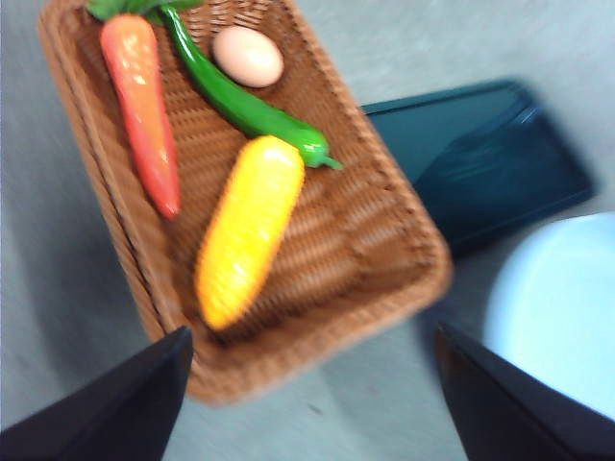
> From where this photo was taken, how far away is pixel (473, 447)?
9.9 cm
> What distance separates pixel (474, 307) from the camera?
36.4 cm
> From where this photo was taken, how far away is pixel (13, 247)?
29.3 cm
> How far off is pixel (7, 121) from whoever took this picture?
32.7 cm
> Estimate depth: pixel (334, 211).
35.4 cm
> What's the depth to pixel (19, 62)?
35.0 cm
> Say how far pixel (19, 62) is from pixel (13, 247).
16.1 cm
> Please tell me the depth of pixel (398, 145) as seen from the camera.
41.5 cm
